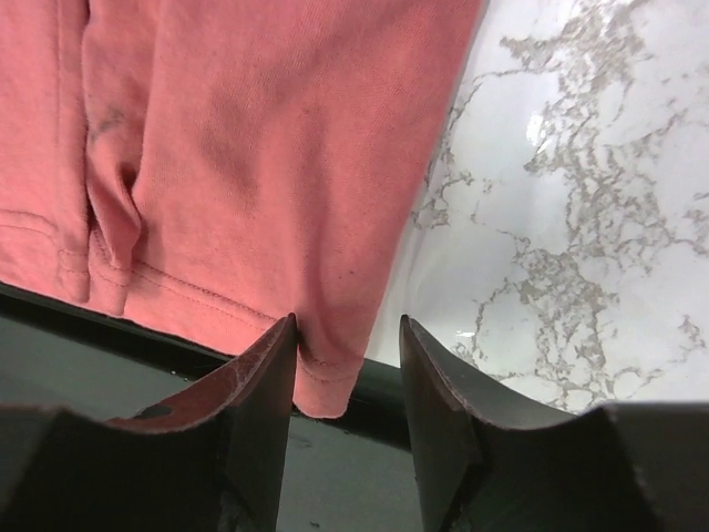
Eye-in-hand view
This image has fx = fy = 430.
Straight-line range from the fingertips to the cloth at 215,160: 6.9 cm.
